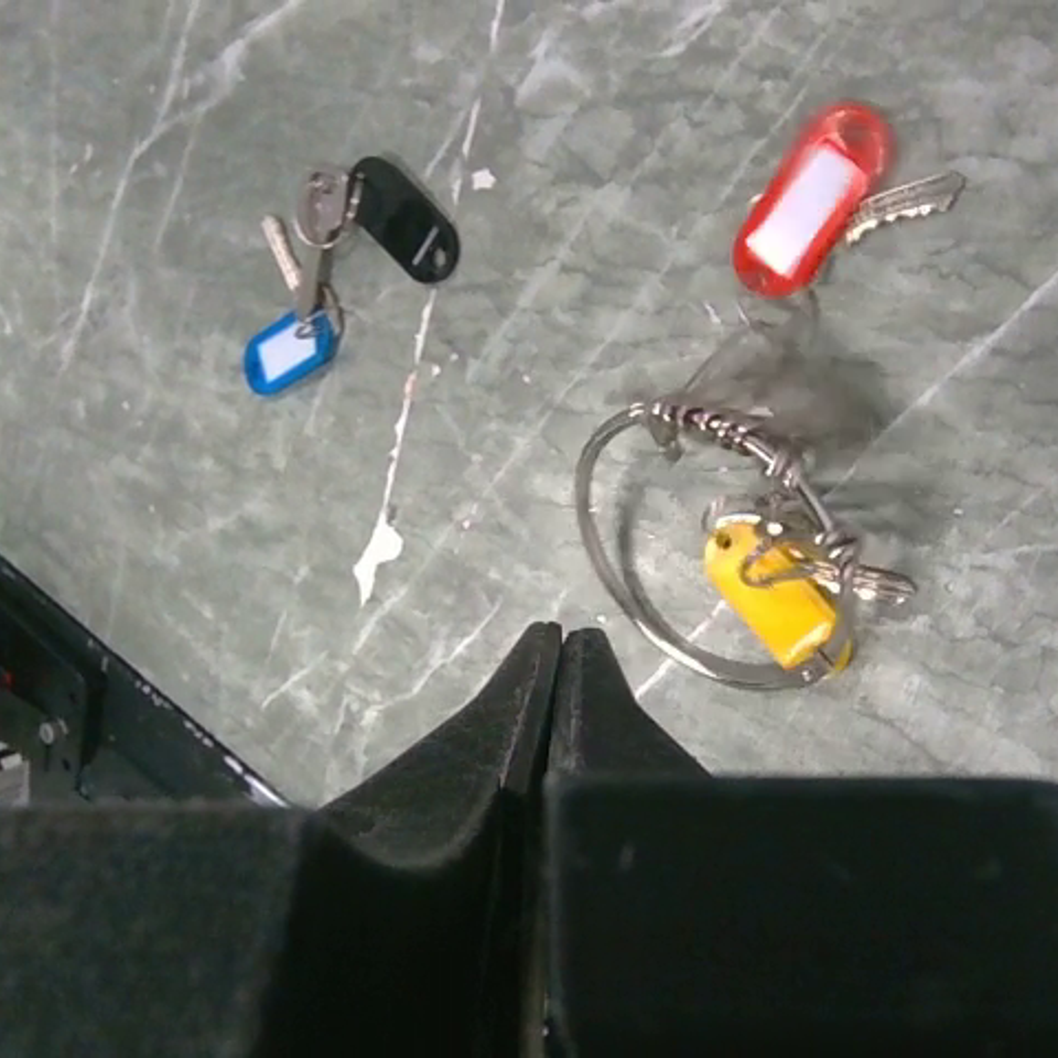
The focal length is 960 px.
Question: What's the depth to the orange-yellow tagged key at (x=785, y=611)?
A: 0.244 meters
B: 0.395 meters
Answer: A

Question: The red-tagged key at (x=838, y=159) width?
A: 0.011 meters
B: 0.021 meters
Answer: B

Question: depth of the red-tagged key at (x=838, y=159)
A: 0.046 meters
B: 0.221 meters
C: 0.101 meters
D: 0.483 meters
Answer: B

